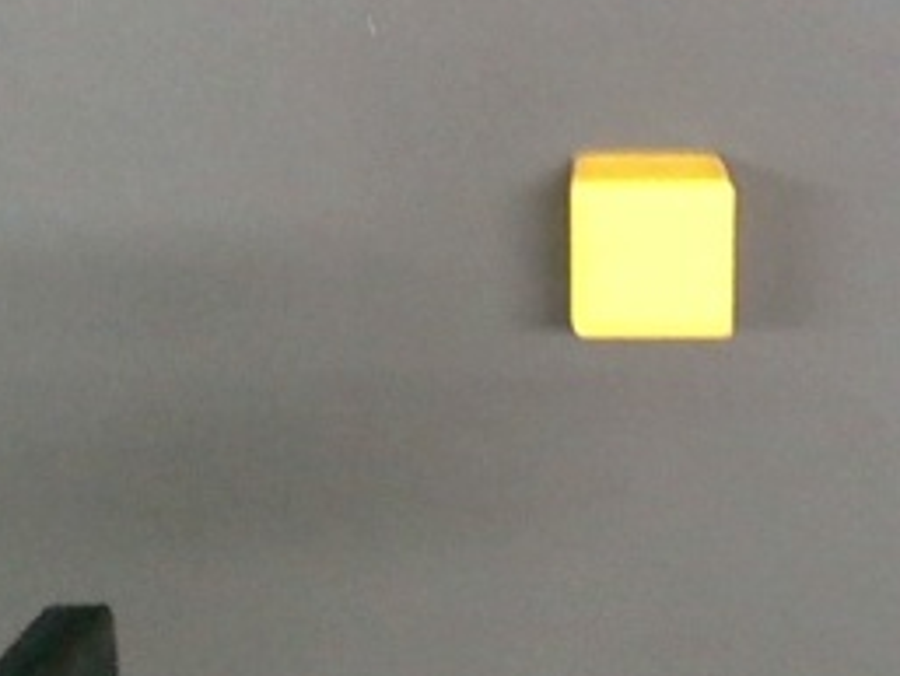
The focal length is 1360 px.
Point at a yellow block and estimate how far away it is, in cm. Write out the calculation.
Pixel: (649, 211)
Endpoints: (653, 152), (653, 338)
Size in pixels = 338 - 152 = 186 px
Actual size ≈ 6.2 cm
Depth = focal length * actual size / size in pixels = 1360 * 6.2 / 186 = 45.3 cm
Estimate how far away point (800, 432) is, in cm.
48.3
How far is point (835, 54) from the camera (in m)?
0.460
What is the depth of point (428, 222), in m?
0.470
